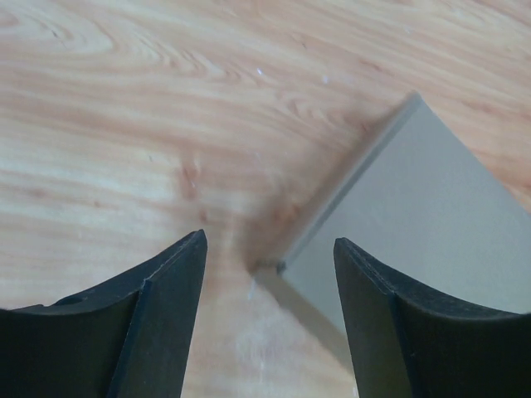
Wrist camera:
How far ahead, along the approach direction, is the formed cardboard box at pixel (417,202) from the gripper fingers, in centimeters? 7.1 centimetres
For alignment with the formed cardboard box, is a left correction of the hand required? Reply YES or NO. NO
